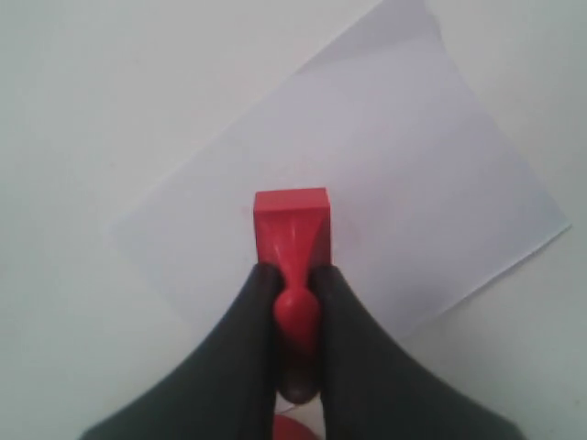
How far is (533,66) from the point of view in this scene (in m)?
0.160

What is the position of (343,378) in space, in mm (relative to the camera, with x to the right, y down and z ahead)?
(8, 29, 75)

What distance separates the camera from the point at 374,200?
17.3 centimetres

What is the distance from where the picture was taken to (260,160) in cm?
17.2

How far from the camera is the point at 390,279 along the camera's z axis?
6.98 inches

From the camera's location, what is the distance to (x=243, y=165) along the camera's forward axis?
17.3 centimetres

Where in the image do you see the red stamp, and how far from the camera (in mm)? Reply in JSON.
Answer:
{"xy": [291, 215], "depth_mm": 117}

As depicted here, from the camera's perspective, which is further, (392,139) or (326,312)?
(392,139)

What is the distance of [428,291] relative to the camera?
0.178 meters

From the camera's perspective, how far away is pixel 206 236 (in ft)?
0.586

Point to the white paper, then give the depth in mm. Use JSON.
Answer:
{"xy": [393, 157], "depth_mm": 169}

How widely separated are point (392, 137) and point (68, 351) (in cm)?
15.8

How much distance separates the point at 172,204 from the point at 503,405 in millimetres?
155

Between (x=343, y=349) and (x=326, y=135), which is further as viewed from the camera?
(x=326, y=135)

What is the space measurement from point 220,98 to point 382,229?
0.079 m

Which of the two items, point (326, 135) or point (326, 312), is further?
point (326, 135)

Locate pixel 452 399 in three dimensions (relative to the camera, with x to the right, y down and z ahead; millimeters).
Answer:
(23, 28, 65)

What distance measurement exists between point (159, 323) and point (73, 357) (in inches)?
1.56

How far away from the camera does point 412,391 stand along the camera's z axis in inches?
2.64
